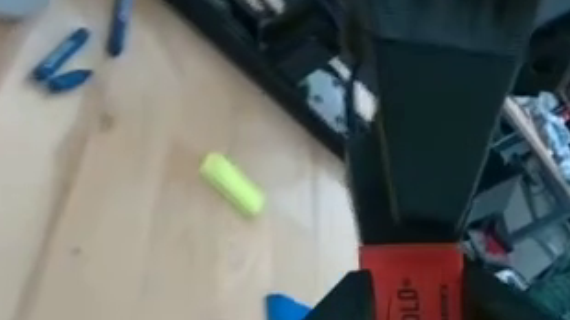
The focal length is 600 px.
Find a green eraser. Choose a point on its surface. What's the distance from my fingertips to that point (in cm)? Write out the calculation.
Where the fingertips would meet: at (414, 292), depth ≈ 10.9 cm
Green eraser: at (219, 171), depth ≈ 38.3 cm
Forward = object depth - fingertip depth = 38.3 - 10.9 = 27.4 cm
Right of the fingertips ≈ -9.9 cm
Down from the fingertips ≈ -3.1 cm
Distance = sqrt(forward^2 + right^2 + down^2) = sqrt(27.4^2 + (-9.9)^2 + (-3.1)^2) = 29.3 cm
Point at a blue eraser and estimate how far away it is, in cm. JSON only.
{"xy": [285, 309], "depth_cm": 36.9}
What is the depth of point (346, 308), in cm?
8.6
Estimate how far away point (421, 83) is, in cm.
10.8
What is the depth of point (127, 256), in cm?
29.1
